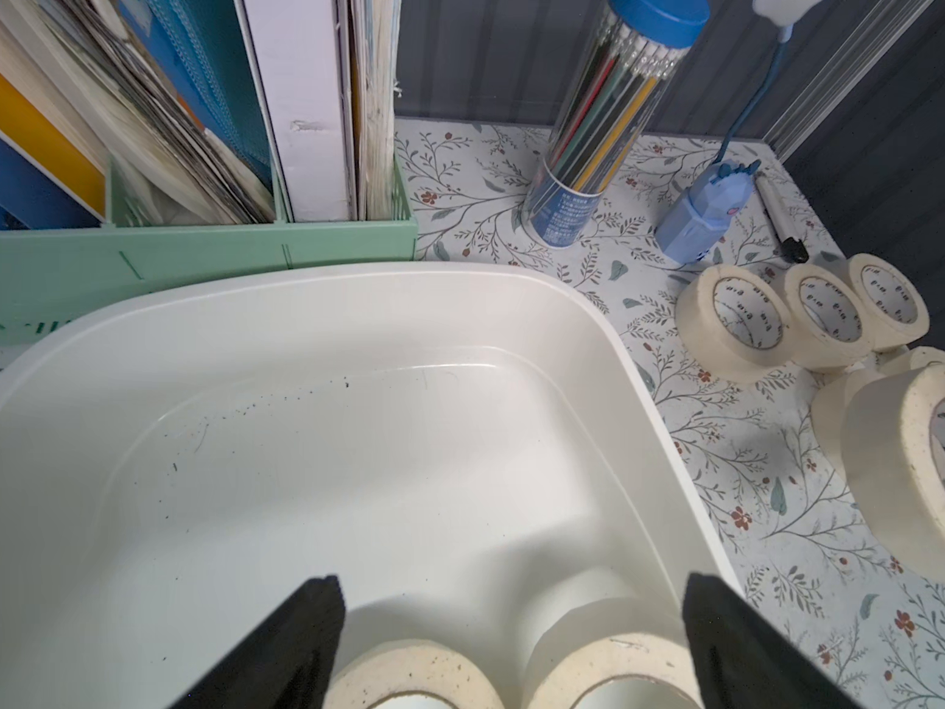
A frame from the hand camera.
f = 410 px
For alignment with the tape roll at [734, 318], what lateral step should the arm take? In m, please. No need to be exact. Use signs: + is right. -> 0.24
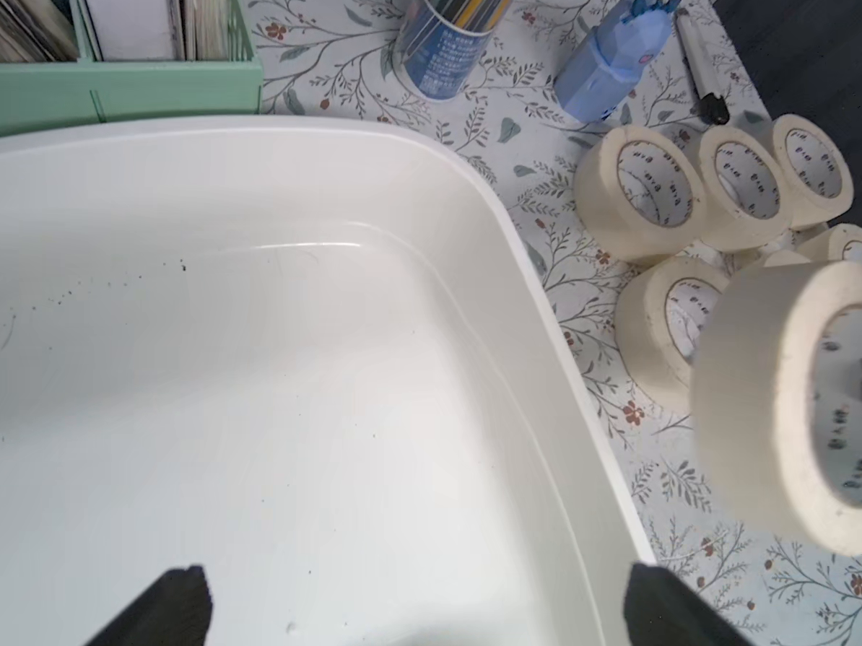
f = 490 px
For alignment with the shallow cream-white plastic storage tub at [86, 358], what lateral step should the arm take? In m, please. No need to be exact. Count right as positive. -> -0.18
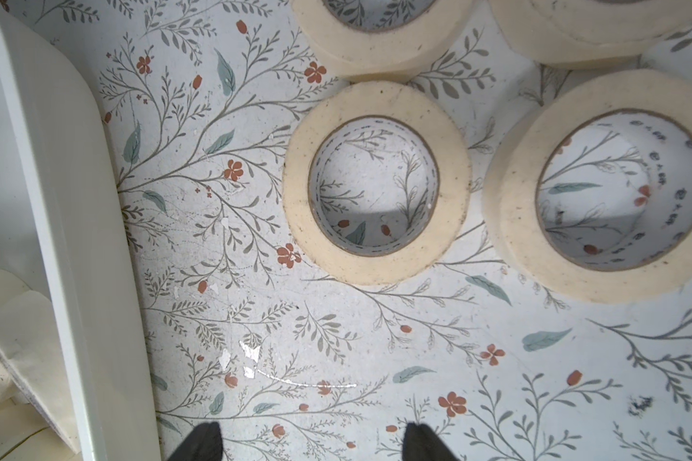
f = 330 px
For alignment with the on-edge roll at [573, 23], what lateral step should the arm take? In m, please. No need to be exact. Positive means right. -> 0.13
